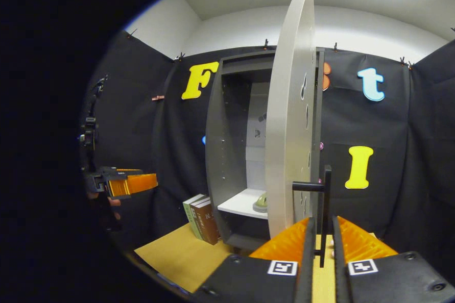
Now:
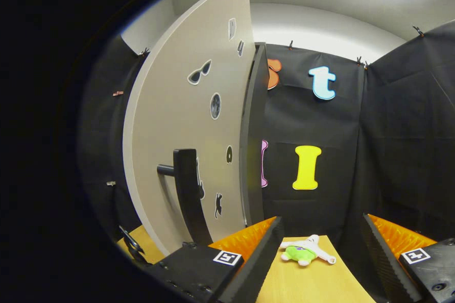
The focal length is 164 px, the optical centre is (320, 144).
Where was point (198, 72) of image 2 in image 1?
[303, 88]
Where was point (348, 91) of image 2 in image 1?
[395, 91]
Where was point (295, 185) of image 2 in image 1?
[347, 184]
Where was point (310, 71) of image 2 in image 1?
[359, 73]
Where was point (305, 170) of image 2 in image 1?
[357, 170]
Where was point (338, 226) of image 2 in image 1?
[384, 225]
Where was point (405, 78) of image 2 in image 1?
[450, 79]
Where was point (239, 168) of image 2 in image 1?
[310, 169]
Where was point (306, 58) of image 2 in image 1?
[353, 60]
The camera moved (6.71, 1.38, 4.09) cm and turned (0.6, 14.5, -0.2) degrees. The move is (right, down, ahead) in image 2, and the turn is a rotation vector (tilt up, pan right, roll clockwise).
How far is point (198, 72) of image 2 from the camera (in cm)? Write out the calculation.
In image 1: (303, 88)
Lens distortion: too large to triangulate
Depth ≈ 12.5 cm
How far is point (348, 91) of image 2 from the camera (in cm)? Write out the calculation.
In image 1: (395, 91)
Lens distortion: too large to triangulate
Depth ≈ 102.1 cm
